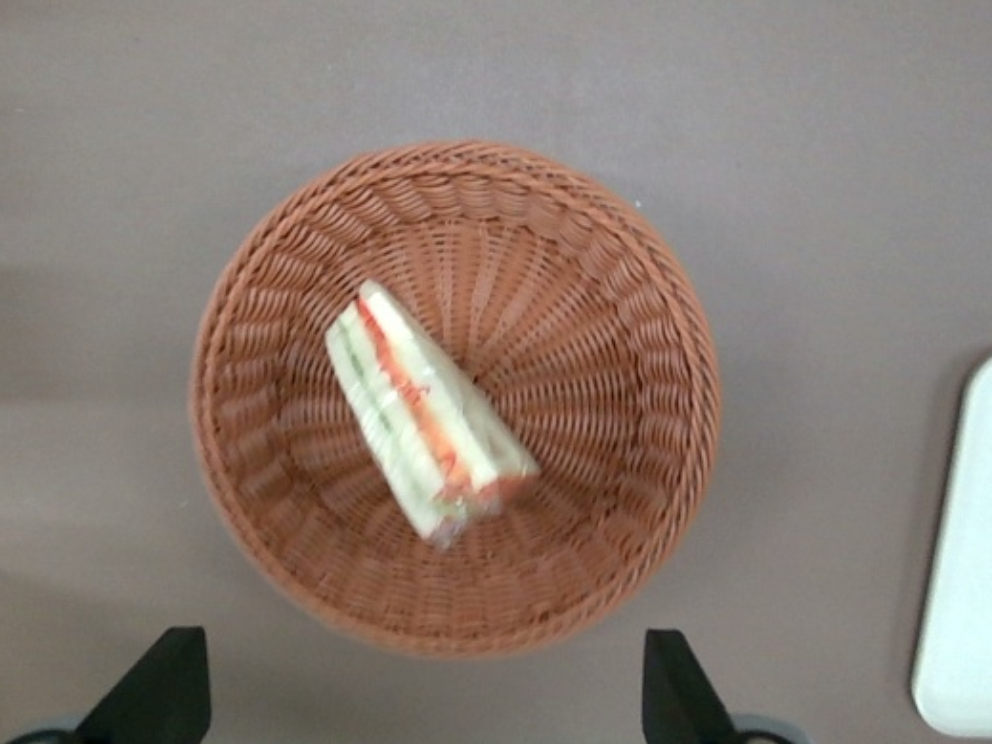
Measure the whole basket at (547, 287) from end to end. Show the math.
True size ≈ 28.9 cm
Endpoints: (192, 398), (717, 398)
Size in pixels = 717 − 192 = 525 px
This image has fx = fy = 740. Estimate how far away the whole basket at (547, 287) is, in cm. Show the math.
Depth = focal length × true size ÷ size in pixels = 740 × 28.9 ÷ 525 = 40.7 cm
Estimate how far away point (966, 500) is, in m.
0.47
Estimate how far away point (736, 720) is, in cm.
51.4
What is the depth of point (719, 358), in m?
0.46
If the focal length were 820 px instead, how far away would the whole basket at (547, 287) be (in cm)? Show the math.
Depth = focal length × true size ÷ size in pixels = 820 × 28.9 ÷ 525 = 45.1 cm
